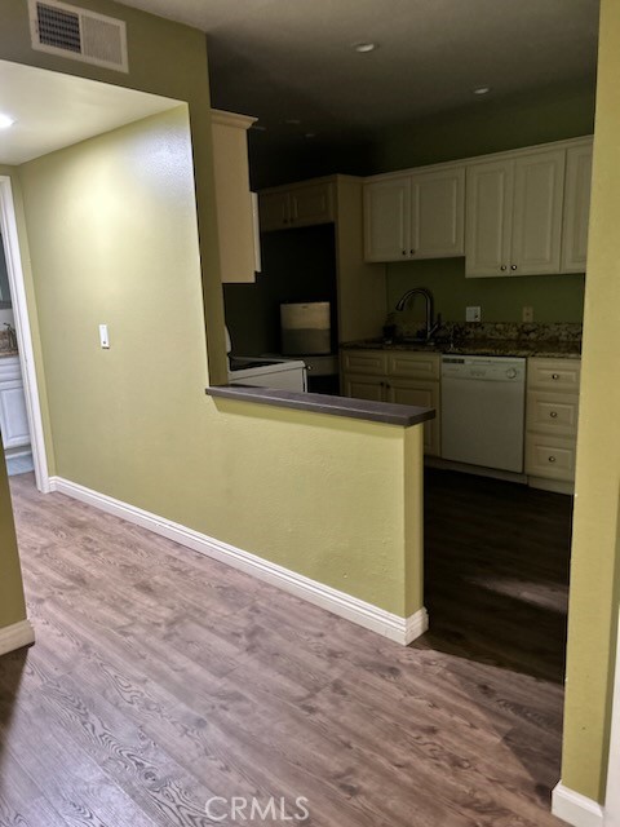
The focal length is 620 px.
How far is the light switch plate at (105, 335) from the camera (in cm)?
346.2
